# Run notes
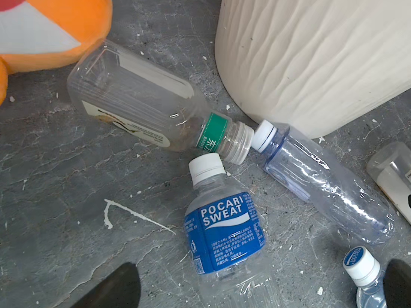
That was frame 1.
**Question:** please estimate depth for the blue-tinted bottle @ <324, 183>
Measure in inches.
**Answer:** 9.5 inches

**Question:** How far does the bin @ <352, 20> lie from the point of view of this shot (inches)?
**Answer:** 5.4 inches

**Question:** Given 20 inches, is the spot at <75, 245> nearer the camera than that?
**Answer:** yes

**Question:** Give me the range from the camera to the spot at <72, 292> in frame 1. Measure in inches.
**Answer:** 9.4 inches

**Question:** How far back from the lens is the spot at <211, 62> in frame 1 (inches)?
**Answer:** 12.8 inches

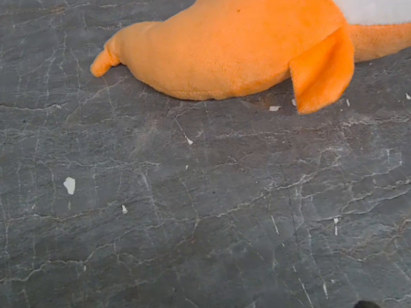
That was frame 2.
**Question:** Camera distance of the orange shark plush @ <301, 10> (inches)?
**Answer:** 7.0 inches

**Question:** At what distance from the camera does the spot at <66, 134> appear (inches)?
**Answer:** 8.2 inches

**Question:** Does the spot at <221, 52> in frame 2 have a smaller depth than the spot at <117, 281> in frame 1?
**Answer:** no

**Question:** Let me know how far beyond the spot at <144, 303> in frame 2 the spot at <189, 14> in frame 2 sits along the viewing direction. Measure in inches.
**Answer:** 1.1 inches

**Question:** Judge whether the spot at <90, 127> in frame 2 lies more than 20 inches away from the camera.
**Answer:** no

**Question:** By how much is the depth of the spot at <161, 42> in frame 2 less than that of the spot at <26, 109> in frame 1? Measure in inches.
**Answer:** 3.2 inches

